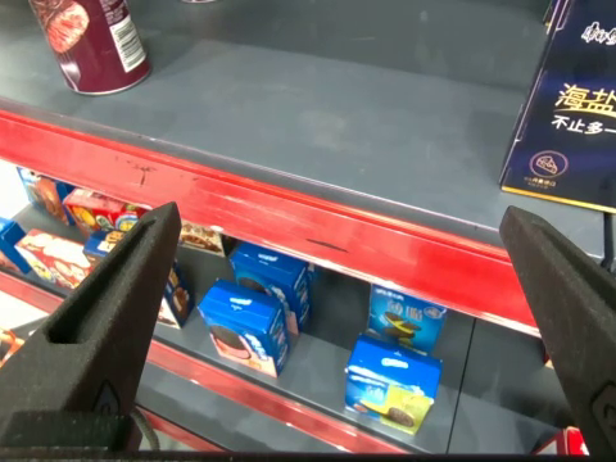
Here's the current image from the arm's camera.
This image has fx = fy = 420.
> Which one is less deep in the scene, pixel (173, 36) or pixel (578, 198)?
pixel (578, 198)
> Which one is less deep in the scene, pixel (200, 189) or pixel (181, 306)?
pixel (200, 189)
> Which one is less deep in the scene, pixel (118, 344) or pixel (80, 44)?
pixel (118, 344)
> how far is it pixel (118, 344) to pixel (181, 306)
approx. 57.1 centimeters
> Tell me how far into the scene pixel (404, 112) sits, measured from the camera.
approx. 29.1 centimeters
